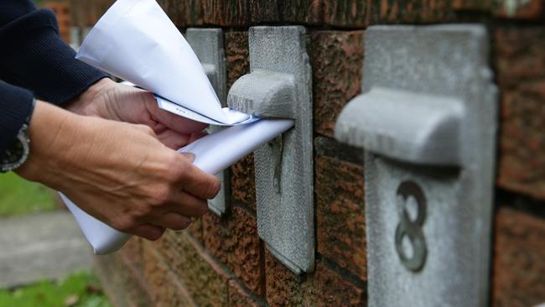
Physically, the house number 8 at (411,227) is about 5.3 cm in length.
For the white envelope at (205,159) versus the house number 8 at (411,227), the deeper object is the white envelope.
